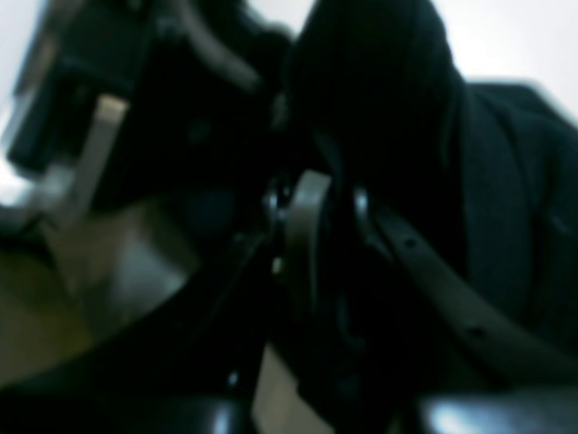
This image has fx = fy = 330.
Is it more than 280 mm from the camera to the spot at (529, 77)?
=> no
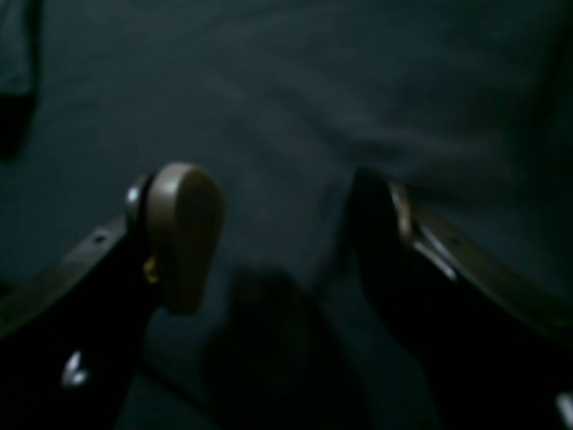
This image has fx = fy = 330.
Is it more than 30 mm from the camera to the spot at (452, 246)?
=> yes
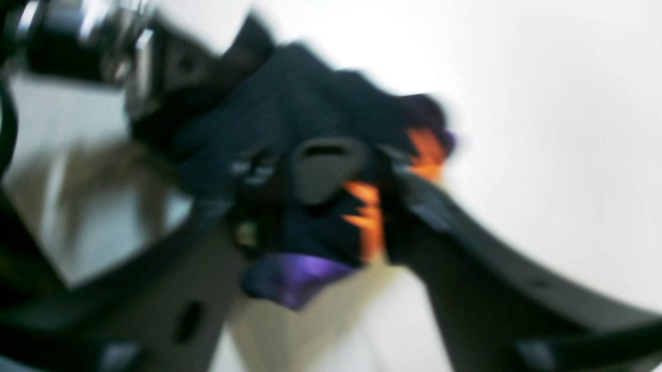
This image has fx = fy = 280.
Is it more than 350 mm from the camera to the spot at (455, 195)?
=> no
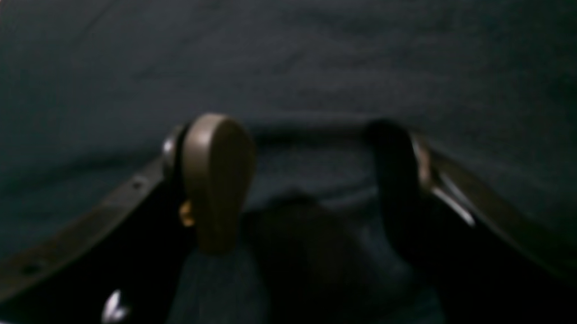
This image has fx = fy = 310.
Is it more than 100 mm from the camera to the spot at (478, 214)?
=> no
